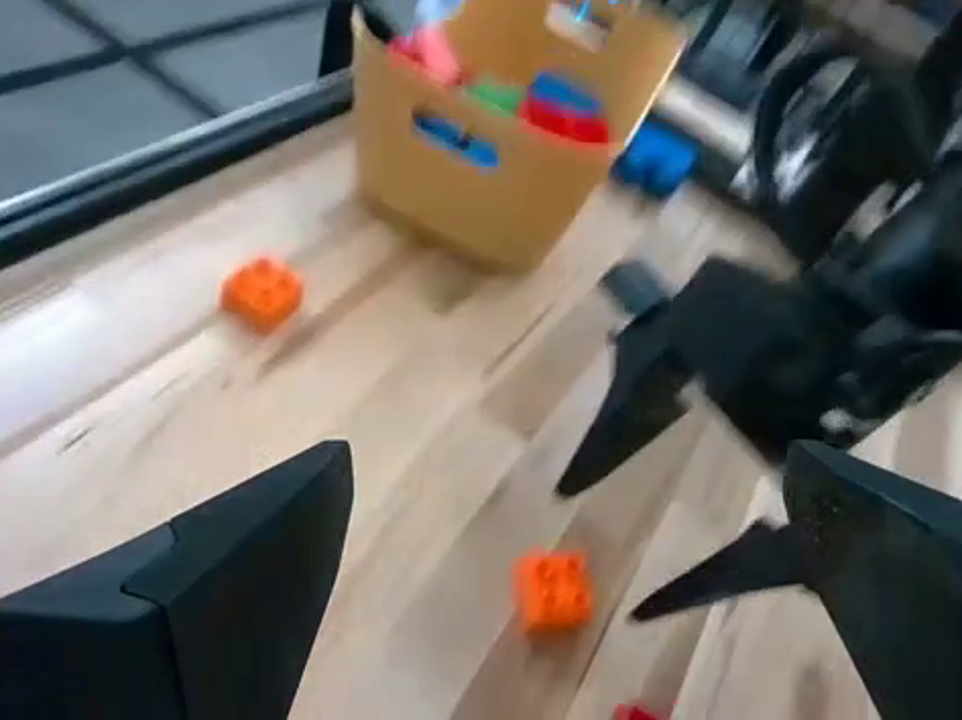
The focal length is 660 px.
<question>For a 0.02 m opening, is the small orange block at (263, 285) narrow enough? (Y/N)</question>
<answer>N</answer>
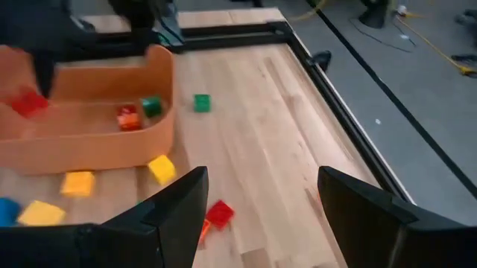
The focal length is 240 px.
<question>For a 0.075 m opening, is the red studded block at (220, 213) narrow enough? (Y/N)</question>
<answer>Y</answer>
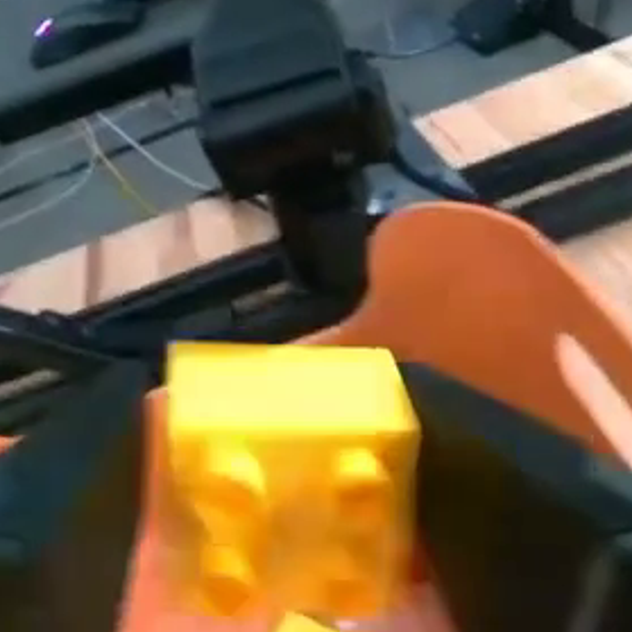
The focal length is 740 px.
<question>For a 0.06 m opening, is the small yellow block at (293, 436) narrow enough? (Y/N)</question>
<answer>Y</answer>
